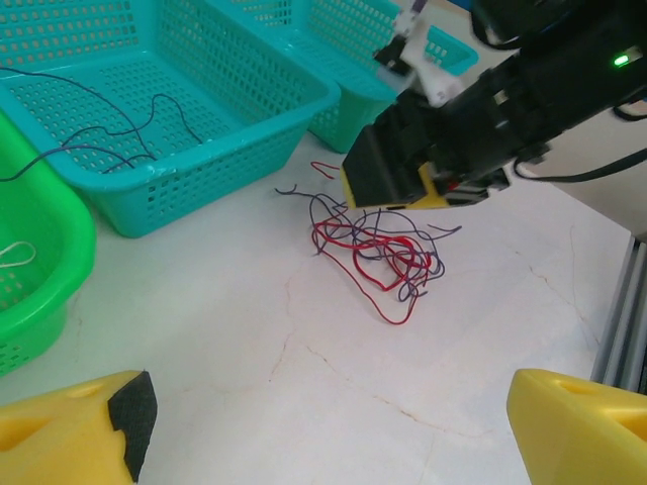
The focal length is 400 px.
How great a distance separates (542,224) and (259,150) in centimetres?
36.6

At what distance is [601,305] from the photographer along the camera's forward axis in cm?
42.9

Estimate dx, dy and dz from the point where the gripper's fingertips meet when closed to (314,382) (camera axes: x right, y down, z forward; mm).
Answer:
(-9, 73, 212)

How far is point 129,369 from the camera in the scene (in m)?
0.281

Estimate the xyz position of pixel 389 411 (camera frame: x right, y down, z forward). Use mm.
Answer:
(50, 130, 304)

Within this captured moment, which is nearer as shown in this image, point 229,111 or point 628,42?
point 628,42

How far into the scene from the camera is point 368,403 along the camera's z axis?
305 mm

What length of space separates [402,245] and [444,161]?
0.142m

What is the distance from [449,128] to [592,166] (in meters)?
0.461

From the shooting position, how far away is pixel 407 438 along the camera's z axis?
294 mm

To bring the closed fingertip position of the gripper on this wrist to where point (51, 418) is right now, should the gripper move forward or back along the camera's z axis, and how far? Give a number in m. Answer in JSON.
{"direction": "back", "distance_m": 0.023}

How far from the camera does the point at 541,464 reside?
0.081 m

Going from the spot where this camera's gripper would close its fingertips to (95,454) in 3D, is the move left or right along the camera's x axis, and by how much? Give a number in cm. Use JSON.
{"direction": "left", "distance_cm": 4.4}

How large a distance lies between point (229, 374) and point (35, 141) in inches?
8.12

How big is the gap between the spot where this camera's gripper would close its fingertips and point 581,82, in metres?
0.204

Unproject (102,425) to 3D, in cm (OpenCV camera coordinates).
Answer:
(-4.2, 3.5, 7.5)

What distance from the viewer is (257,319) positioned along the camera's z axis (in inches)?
12.92

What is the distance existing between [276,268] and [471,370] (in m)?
0.194

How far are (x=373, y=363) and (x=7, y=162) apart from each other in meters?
0.303

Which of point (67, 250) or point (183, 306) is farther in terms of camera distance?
point (183, 306)

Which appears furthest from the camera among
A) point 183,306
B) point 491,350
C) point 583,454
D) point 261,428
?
point 491,350

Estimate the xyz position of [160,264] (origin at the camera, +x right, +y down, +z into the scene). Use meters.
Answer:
(-0.141, 0.019, 0.340)

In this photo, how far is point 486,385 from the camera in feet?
1.106

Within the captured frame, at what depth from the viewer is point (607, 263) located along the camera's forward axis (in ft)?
1.570

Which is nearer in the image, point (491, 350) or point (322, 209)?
point (491, 350)

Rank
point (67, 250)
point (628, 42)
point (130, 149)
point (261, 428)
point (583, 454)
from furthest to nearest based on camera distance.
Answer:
point (130, 149)
point (261, 428)
point (67, 250)
point (628, 42)
point (583, 454)

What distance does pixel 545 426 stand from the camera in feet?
0.262
